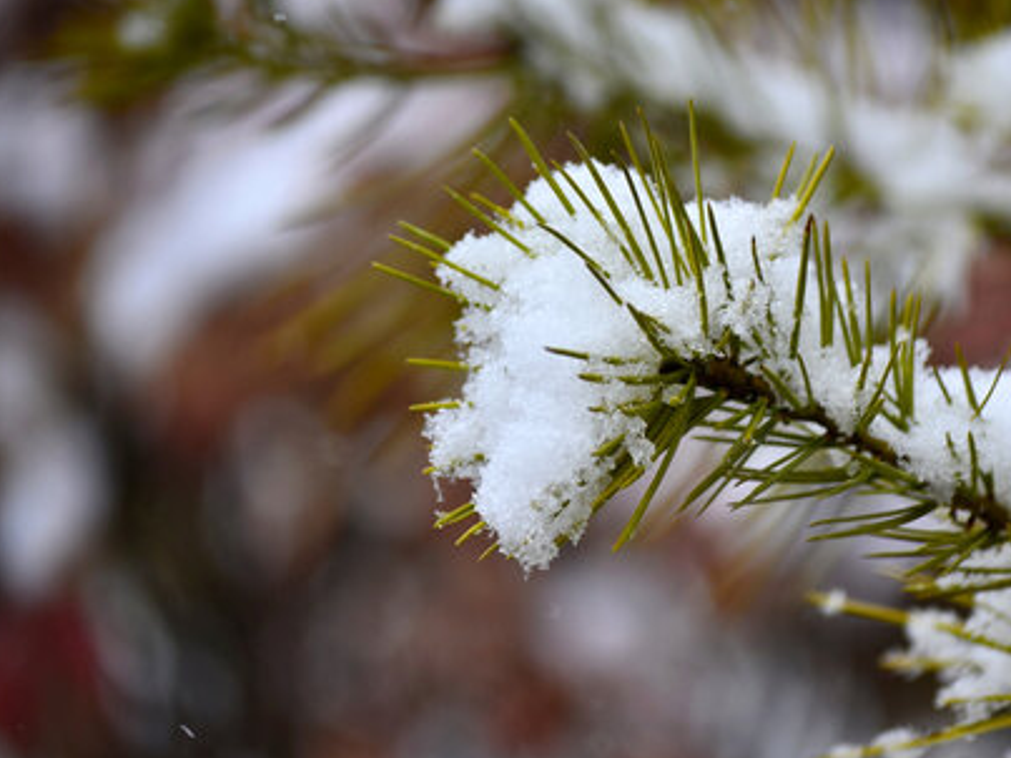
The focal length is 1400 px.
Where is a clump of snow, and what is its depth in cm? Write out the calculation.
Location: (573, 312)
Endpoints: (477, 508), (723, 202)
Size in pixels = √((723 - 477)² + (508 - 202)²) = 393 px
Real size ≈ 6.5 cm
Distance = focal length × real size / size in pixels = 1400 × 6.5 / 393 = 23.2 cm
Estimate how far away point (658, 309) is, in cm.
23.3
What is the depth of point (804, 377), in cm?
23.9
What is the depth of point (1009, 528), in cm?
24.8
